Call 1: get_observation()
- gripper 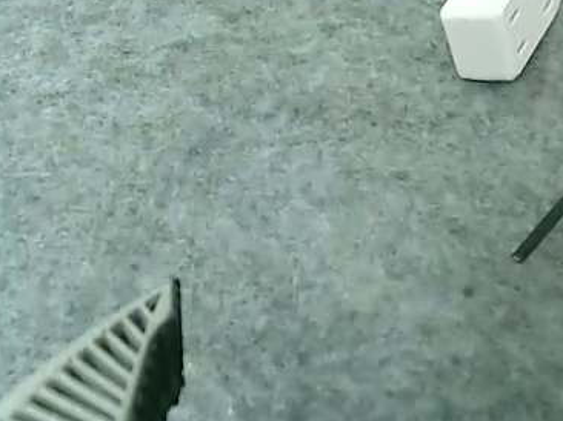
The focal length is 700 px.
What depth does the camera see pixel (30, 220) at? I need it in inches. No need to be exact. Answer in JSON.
{"value_in": 7}
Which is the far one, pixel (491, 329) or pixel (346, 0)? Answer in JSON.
{"value": "pixel (346, 0)"}
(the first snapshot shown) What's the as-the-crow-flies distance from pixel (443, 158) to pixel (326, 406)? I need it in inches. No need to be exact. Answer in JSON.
{"value_in": 3}
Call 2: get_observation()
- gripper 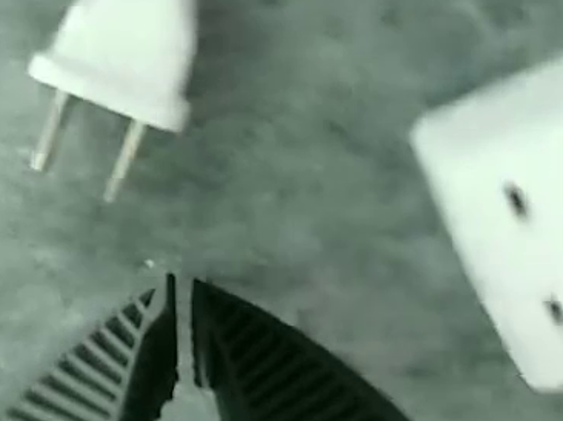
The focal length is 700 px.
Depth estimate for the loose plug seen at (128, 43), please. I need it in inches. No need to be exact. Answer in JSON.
{"value_in": 4}
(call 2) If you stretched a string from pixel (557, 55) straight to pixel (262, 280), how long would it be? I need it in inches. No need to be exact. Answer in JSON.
{"value_in": 2}
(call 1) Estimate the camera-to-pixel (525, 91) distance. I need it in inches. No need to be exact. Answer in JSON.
{"value_in": 8}
